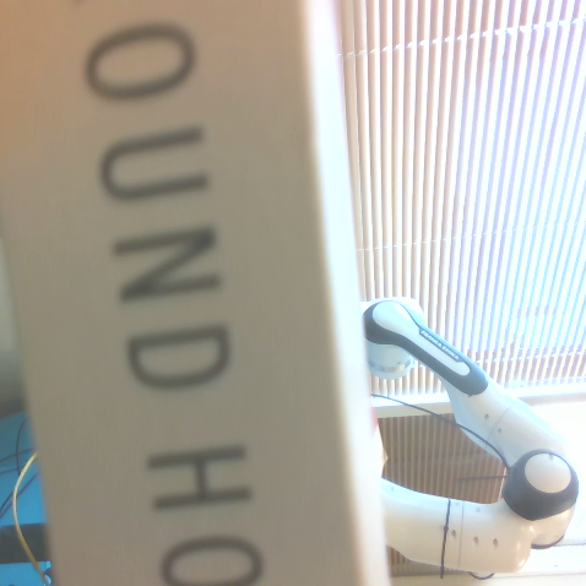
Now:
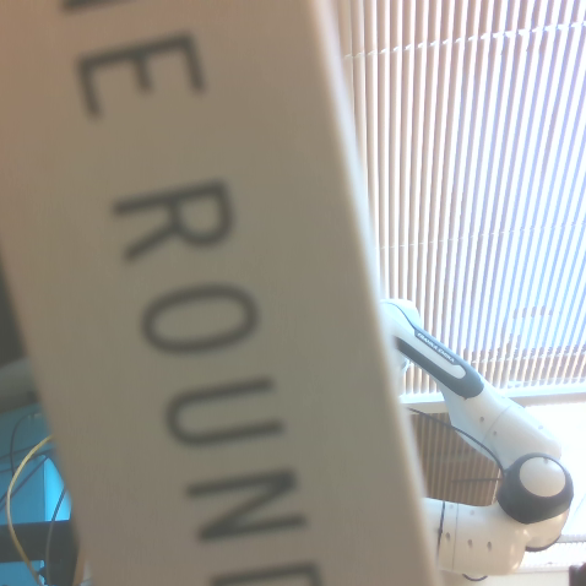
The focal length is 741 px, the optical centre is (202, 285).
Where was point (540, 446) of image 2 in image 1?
[544, 443]
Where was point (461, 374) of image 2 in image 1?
[465, 371]
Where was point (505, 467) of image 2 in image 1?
[510, 464]
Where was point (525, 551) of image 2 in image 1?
[531, 548]
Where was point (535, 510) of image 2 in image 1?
[540, 507]
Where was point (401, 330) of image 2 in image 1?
[404, 328]
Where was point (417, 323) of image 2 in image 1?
[421, 320]
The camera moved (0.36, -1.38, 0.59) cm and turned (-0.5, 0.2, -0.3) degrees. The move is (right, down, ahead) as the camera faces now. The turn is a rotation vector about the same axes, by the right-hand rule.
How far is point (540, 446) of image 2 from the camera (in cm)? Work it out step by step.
In image 1: (544, 443)
Lens distortion: small
Without the rotation = (544, 443) rotated by (0.5, -0.2, 0.3) degrees = (539, 438)
Disparity in y = 438 - 446 = -8 px, too small to triangulate
Depth by eye ~ 130.4 cm
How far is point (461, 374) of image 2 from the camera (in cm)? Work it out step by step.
In image 1: (465, 371)
Lens distortion: small
Without the rotation = (465, 371) rotated by (0.5, -0.2, 0.3) degrees = (461, 366)
Disparity in y = 366 - 374 = -8 px, too small to triangulate
Depth by eye ~ 139.9 cm
